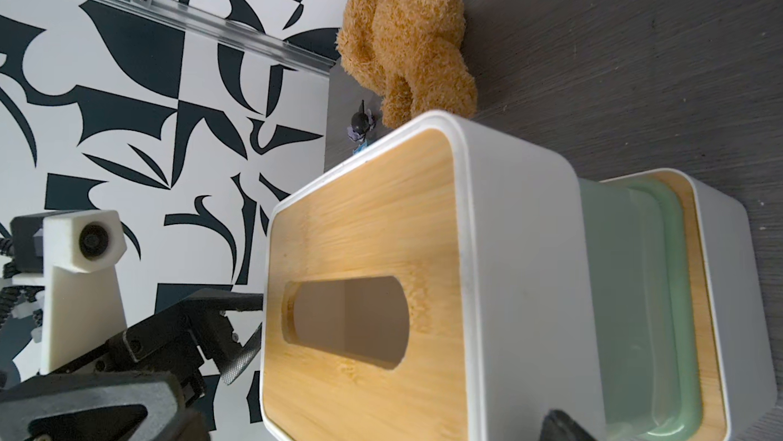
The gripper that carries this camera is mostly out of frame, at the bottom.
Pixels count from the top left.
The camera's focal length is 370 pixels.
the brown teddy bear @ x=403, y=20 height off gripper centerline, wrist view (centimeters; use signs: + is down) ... -8.2
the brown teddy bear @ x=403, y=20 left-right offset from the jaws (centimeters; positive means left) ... -2.6
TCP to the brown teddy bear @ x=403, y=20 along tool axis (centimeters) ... 43.0
